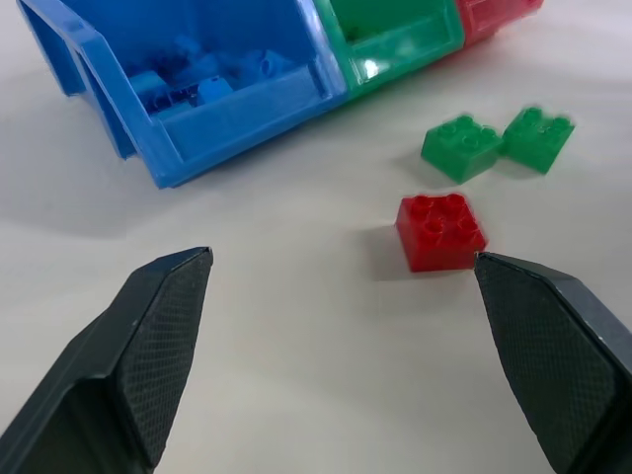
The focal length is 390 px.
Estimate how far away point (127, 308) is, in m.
0.07
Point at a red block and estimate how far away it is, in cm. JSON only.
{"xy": [440, 230], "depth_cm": 17.5}
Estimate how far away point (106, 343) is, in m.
0.06
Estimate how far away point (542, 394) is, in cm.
7.3
